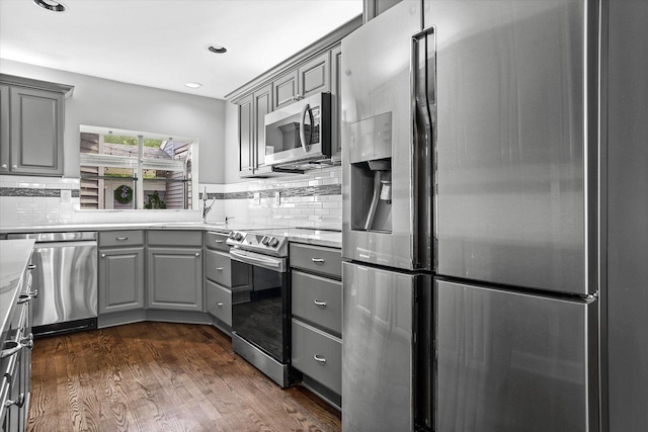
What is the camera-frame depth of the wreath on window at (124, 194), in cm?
450.8
